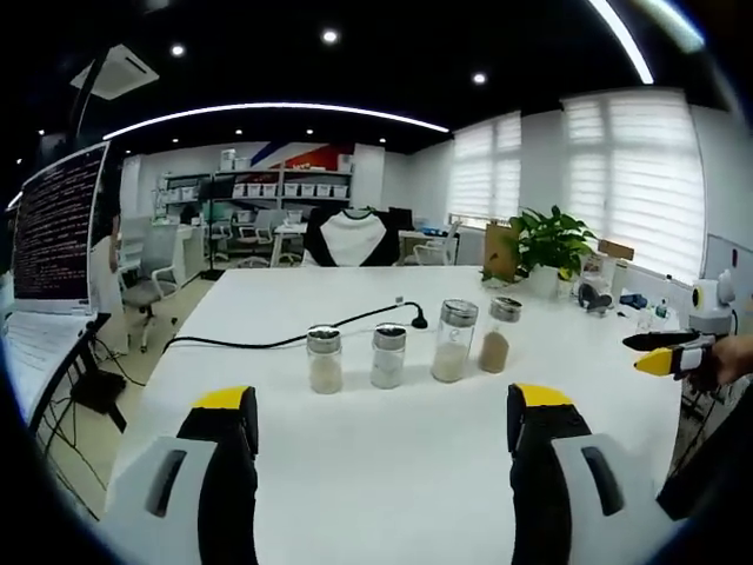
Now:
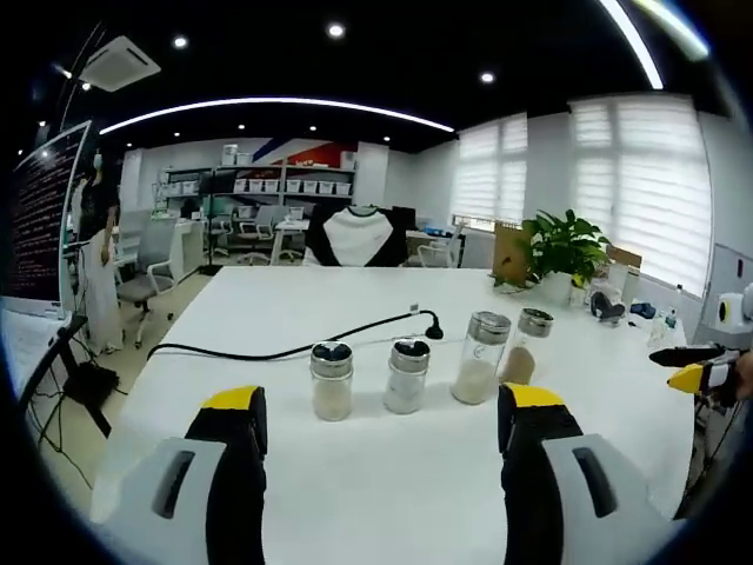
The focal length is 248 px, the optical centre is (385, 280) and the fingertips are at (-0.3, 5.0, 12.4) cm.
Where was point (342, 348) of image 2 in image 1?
[334, 330]
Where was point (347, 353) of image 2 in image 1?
[337, 333]
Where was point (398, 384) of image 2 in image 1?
[380, 361]
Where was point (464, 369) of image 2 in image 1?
[439, 350]
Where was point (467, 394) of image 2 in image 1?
[444, 373]
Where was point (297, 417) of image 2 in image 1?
[294, 392]
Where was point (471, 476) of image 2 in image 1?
[450, 445]
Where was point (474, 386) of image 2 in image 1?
[450, 365]
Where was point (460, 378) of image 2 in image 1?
[436, 358]
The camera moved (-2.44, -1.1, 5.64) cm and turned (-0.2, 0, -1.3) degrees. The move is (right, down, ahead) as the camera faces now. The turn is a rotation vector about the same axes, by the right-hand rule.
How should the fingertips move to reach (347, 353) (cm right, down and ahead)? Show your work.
Same point in image 1: (337, 333)
Lens distortion: small
With the camera's turn undone = (337, 333) rotated by (0.2, 0, 1.3) degrees = (336, 331)
Shift in y = 331 - 353 = -22 px
Pixels from centre = 331 - 280 = 51 px
Depth = (focal length · move down - pixels from centre · move ahead) / shift = (248 · (-1.1) - 51 · 5.64) / (-22) = (-272.8 - 287.64) / (-22) = -560.44 / (-22) = 25.5 cm
Right of the camera ≈ -4.0 cm
Down from the camera ≈ 7.9 cm
Offset = (right, down, depth) - fingertips = (-4.0, 7.9, 25.5) - (-0.3, 5.0, 12.4) = (-3.7, 2.9, 13.1) cm
Between the fingers? no
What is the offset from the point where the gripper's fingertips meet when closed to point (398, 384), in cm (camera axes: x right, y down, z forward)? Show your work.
Same point in image 1: (380, 361)
Lens distortion: too large to triangulate
Depth by eye ≈ 26.8 cm
Right of the camera ≈ 1.5 cm
Down from the camera ≈ 12.0 cm
Offset = (right, down, depth) - fingertips = (1.5, 12.0, 26.8) - (-0.3, 5.0, 12.4) = (1.8, 7.0, 14.4) cm
Between the fingers? no
